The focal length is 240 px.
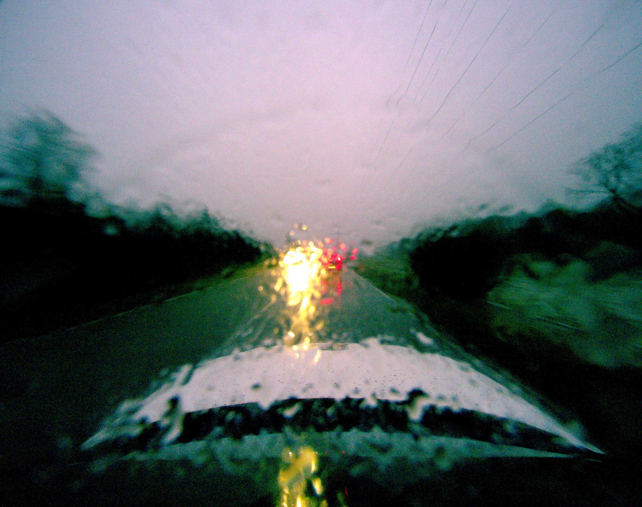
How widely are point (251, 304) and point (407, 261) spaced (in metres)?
10.3

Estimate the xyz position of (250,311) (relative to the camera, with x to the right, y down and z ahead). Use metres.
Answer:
(-2.06, 1.59, 6.55)

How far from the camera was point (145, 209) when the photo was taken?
14.9 metres

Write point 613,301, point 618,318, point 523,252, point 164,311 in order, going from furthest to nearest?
point 613,301
point 618,318
point 523,252
point 164,311

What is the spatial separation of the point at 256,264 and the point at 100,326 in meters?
28.0

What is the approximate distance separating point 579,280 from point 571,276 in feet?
18.7

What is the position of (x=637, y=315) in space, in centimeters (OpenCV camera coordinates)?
(1855, 369, 1427)

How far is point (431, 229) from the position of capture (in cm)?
1160

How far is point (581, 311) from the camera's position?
614 inches

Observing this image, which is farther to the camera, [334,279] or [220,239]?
[220,239]

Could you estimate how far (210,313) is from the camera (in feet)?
20.8

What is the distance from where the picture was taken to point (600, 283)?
25854 mm

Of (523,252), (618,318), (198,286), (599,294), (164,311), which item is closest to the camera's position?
(164,311)

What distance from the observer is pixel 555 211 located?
54.7m

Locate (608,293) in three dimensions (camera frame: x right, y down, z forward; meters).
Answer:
(24.50, 3.54, 20.81)

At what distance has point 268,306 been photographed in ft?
23.1

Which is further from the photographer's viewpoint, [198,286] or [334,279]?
[334,279]

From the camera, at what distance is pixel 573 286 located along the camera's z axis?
24.7 m

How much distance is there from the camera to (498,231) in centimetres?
894

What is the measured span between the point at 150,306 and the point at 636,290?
36337mm

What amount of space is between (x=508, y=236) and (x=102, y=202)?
18.7 meters

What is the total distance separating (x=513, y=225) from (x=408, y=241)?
6.40 m

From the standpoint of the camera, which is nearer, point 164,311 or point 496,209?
point 164,311
